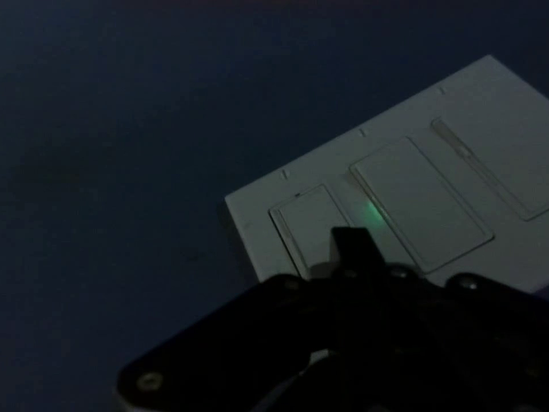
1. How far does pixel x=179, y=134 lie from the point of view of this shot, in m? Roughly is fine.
0.28m
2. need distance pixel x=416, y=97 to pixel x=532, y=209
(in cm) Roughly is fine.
8cm
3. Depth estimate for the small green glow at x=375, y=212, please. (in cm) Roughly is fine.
20cm
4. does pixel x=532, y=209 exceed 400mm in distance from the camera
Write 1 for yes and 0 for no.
0
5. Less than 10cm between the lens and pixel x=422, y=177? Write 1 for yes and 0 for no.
0
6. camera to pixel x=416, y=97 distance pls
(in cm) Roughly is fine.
22cm
